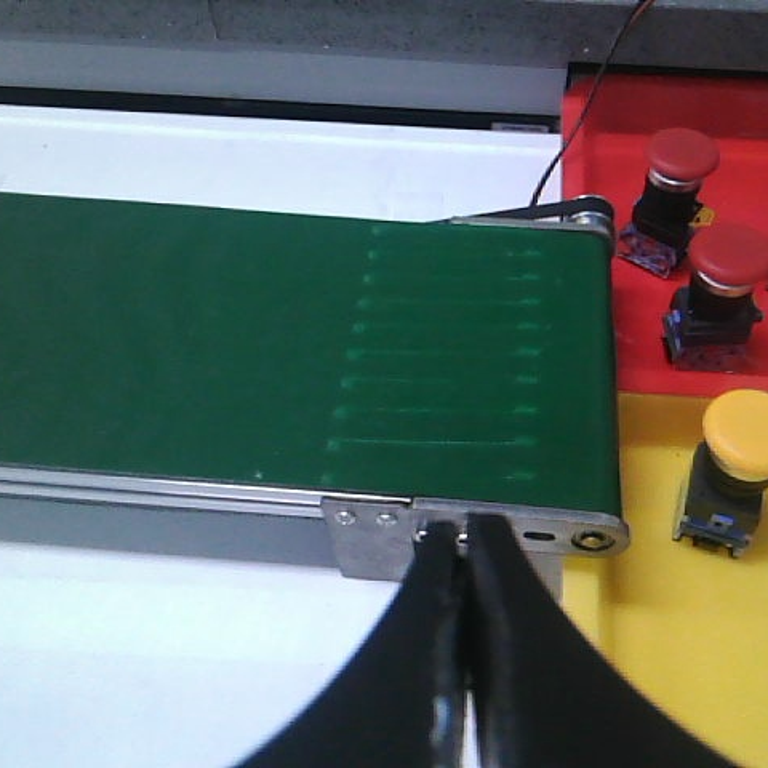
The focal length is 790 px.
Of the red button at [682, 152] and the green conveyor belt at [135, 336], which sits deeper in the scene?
The red button
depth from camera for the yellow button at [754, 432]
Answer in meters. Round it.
Roughly 0.30 meters
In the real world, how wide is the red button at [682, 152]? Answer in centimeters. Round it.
Roughly 4 centimeters
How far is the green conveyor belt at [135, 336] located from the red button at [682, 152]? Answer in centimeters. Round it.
Roughly 28 centimeters
